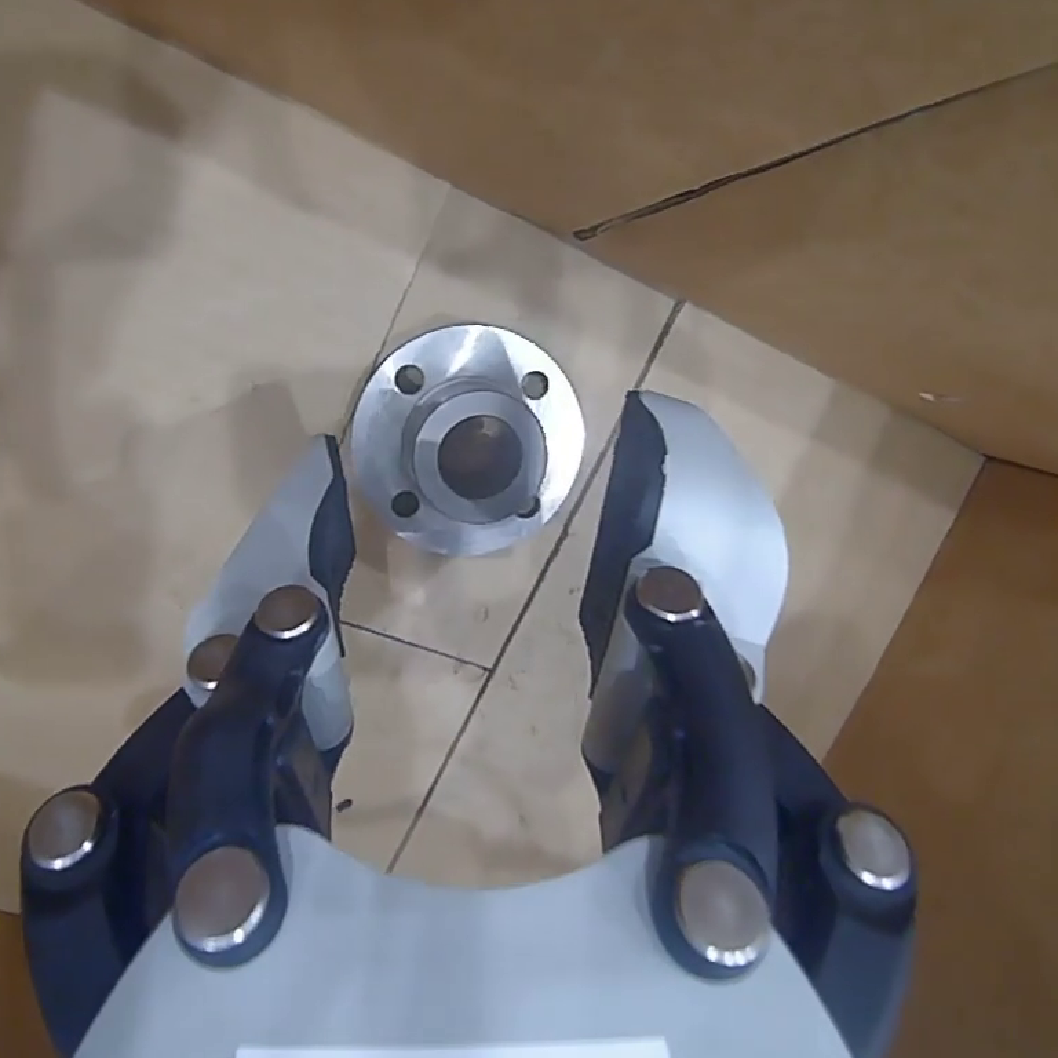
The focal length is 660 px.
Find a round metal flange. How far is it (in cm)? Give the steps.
Position in the image: (473, 458)
Opposite edges: (467, 325), (467, 554)
Size in the image = 554 - 325 = 229 px
Real size ≈ 5.5 cm
Depth = focal length * real size / size in the image = 660 * 5.5 / 229 = 15.9 cm
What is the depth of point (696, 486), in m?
0.099
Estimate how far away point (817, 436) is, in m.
0.178
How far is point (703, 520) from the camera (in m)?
0.097
